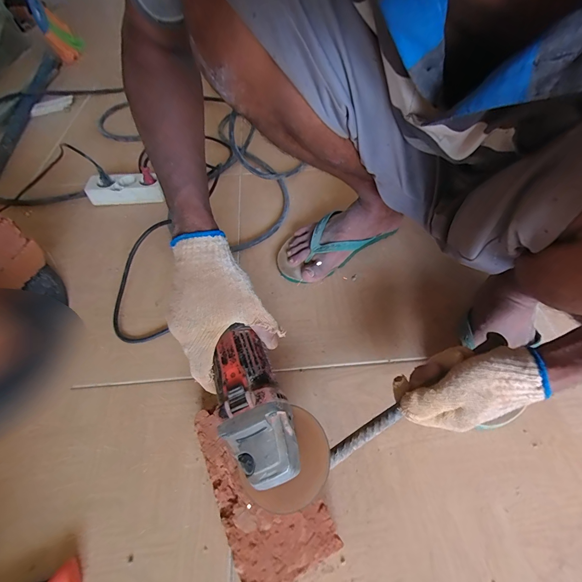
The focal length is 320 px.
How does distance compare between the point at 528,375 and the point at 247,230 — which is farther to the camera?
the point at 247,230

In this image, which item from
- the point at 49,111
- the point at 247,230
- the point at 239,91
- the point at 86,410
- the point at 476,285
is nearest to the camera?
the point at 239,91

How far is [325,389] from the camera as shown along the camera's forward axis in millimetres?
448

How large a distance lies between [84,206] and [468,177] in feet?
2.440

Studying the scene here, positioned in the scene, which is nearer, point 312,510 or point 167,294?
point 312,510

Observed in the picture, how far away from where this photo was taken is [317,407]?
43.2 centimetres

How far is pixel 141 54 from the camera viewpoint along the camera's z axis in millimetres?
325

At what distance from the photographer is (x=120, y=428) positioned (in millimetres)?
418

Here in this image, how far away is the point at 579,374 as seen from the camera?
29.8 cm

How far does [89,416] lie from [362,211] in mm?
515

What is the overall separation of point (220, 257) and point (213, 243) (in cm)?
1.6

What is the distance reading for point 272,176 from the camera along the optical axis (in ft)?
2.342

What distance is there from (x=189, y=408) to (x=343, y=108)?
0.405 meters

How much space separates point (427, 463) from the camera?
0.392m

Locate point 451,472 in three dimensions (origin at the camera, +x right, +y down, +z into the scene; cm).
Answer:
(19.7, 22.3, 38.6)

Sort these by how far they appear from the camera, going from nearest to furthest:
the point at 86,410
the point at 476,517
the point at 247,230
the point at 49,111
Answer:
the point at 476,517
the point at 86,410
the point at 247,230
the point at 49,111

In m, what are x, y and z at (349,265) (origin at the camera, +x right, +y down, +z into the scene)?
(0.106, -0.047, 0.577)

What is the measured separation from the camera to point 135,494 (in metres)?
0.375

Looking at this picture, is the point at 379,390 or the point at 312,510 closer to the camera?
the point at 312,510

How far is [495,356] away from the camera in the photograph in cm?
32.9

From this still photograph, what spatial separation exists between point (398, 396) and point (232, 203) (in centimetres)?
55.9

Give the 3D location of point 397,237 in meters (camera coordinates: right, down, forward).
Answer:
(0.212, -0.106, 0.625)

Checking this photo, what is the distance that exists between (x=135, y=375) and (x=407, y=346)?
0.411 metres
